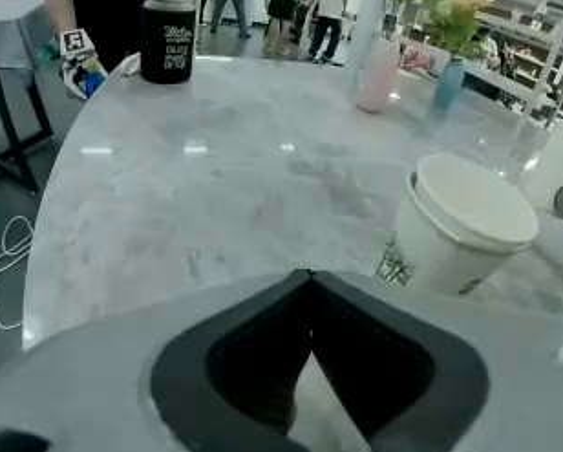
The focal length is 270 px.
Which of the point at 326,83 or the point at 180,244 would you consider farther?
the point at 326,83

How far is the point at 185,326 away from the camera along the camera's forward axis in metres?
0.080

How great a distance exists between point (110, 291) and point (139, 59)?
35.7 cm

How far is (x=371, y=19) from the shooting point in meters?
2.398

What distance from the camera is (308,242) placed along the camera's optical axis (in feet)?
0.699

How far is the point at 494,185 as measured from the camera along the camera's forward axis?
0.131 m

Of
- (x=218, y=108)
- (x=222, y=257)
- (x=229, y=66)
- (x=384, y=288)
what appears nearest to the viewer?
(x=384, y=288)

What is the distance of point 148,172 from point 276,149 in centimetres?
13.4

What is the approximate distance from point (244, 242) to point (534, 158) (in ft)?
1.996

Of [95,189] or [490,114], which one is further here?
[490,114]

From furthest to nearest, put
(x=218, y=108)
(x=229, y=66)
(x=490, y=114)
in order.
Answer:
(x=490, y=114)
(x=229, y=66)
(x=218, y=108)

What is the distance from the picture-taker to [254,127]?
0.320 m

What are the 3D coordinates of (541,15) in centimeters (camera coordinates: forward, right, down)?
(97.2, 171.8, -122.9)

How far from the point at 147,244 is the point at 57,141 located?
1.658 metres

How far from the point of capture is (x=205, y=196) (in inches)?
8.94

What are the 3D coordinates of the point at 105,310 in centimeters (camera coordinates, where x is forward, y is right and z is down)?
(15.1, -9.8, 5.2)

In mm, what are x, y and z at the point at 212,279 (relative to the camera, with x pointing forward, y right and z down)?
(180, -43, 34)

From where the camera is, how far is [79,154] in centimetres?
22.8

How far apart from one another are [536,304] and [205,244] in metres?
0.272

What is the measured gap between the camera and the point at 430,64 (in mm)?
2760

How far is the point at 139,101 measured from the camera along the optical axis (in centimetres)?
31.5

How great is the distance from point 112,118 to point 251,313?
0.303m

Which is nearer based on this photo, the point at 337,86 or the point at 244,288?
the point at 244,288
